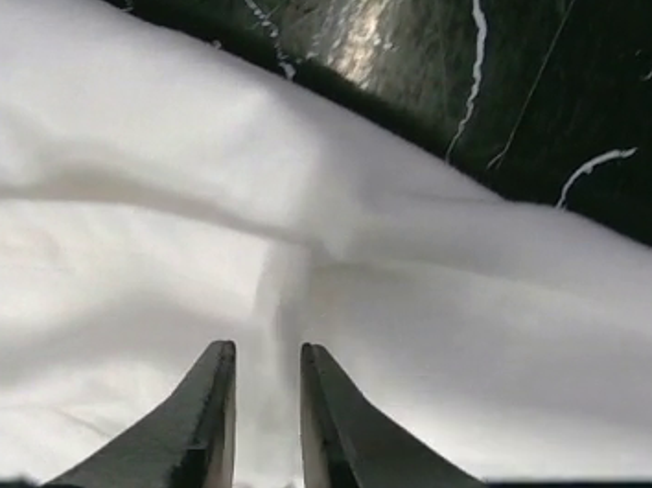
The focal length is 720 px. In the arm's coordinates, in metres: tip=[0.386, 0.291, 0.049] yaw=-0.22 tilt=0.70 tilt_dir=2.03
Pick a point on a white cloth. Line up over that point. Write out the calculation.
White cloth: pixel (32, 194)
Going straight down, the gripper lands at: (315, 316)
Gap right in the image ~ -0.080 m
Gap up in the image ~ 0.022 m
Image right, in the arm's axes = (cos(yaw), sin(yaw)) = (cos(-0.22), sin(-0.22)) = (0.976, -0.218)
Image up, in the arm's axes = (-sin(yaw), cos(yaw)) = (0.218, 0.976)
Move = gap right * image right + gap up * image up = -0.080 * (0.976, -0.218) + 0.022 * (0.218, 0.976) = (-0.073, 0.039) m
Goal = tip + move = (0.386, 0.291) + (-0.073, 0.039) = (0.313, 0.330) m
Length of the move = sqrt((-0.073)**2 + 0.039**2) = 0.083 m
Lined up already (within 0.02 m)? 0.083 >= 0.02, so no
